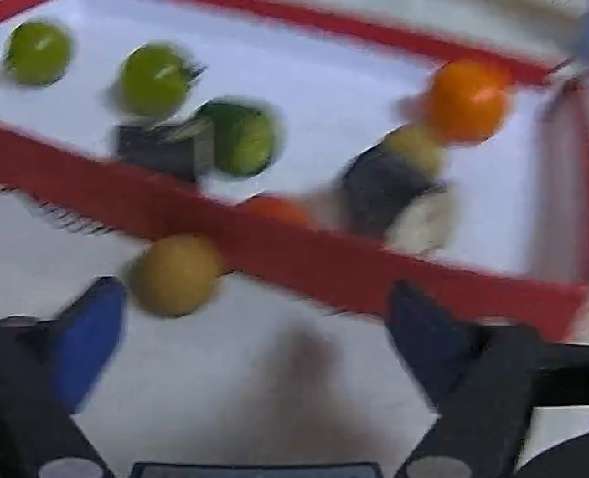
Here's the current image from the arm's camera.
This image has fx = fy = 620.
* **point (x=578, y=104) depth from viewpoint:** 11.4 in
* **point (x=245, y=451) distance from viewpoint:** 6.4 in
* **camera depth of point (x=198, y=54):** 13.5 in
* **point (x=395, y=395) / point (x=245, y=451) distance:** 1.9 in
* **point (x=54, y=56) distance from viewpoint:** 11.3 in
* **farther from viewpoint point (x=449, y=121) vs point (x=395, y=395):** point (x=449, y=121)
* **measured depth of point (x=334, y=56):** 13.6 in
